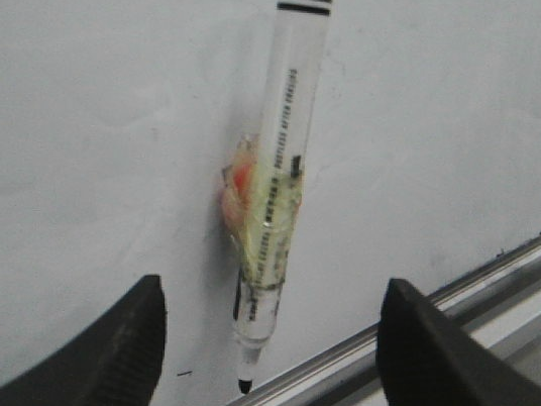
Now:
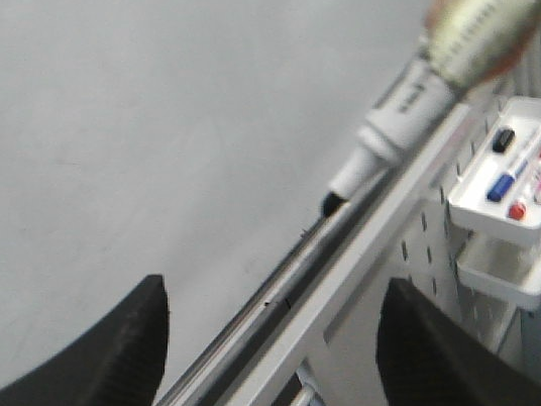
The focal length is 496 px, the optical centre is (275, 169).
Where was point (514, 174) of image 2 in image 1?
out of view
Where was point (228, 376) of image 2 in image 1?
[373, 374]
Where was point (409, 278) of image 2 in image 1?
out of view
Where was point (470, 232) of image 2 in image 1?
out of view
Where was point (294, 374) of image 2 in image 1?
out of view
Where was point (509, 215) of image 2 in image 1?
out of view
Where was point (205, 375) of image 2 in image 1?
[355, 359]
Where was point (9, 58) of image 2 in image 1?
out of view
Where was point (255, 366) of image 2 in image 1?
hidden
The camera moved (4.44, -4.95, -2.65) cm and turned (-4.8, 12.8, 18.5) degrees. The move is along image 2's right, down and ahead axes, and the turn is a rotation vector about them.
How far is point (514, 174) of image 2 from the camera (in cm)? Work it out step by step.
Match in image 1: out of view, so can't triangulate
Depth ≈ 51.5 cm
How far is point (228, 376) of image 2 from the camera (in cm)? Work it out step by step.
Match in image 1: (373, 374)
Lens distortion: small
Without the rotation = (373, 374) rotated by (4.8, -12.8, -18.5) degrees = (311, 300)
Parallax in x = 311 - 228 = 83 px
Pixels from centre = 311 - 275 = 36 px
Depth = (focal length · move right - pixels from centre · move ahead) / parallax = (496 · 4.44 - 36 · (-2.65)) / 83 = (2202.24 - (-95.4)) / 83 = 2297.64 / 83 = 27.7 cm
